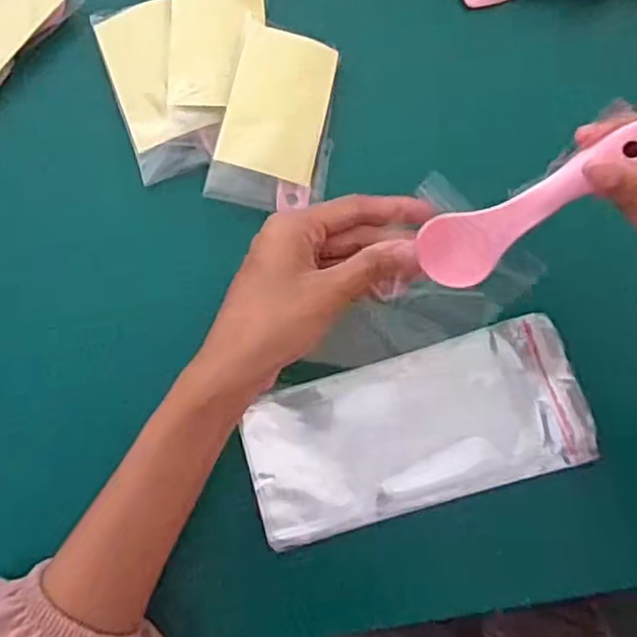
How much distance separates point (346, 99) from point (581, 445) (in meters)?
0.276

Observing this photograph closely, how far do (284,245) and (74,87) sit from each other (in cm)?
22.7

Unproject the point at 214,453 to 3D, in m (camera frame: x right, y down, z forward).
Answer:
(-0.051, 0.063, 0.321)

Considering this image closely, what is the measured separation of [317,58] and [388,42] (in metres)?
0.091

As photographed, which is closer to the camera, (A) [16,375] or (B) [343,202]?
(B) [343,202]

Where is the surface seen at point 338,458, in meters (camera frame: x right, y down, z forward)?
(0.009, 0.072, 0.363)

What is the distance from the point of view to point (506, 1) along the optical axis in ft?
1.394

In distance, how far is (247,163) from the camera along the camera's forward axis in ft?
1.231

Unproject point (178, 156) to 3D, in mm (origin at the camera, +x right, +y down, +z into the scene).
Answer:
(-87, -100, 383)

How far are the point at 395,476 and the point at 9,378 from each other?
26.4 cm

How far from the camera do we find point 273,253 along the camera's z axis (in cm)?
30.8

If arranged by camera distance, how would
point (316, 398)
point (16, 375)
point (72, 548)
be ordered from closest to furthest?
point (72, 548) < point (316, 398) < point (16, 375)

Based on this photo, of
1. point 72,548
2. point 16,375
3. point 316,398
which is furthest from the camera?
point 16,375

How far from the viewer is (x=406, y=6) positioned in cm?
43.7

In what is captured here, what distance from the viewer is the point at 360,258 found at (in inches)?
12.19

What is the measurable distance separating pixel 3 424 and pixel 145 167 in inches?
8.05

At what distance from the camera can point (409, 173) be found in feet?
1.610

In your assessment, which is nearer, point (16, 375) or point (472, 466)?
point (472, 466)

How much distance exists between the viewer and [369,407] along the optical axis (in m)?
0.372

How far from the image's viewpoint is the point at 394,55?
1.490ft

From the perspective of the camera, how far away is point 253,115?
1.230 feet

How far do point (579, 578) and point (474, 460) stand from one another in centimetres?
14.0

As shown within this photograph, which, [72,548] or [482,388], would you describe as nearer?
[72,548]
